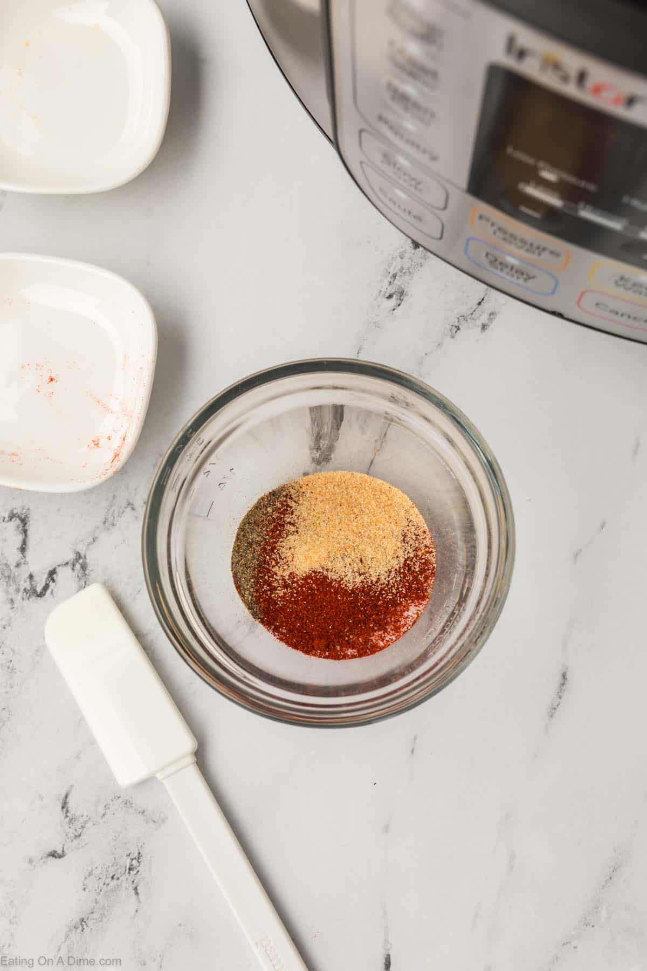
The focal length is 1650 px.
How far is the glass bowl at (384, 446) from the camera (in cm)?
52.2
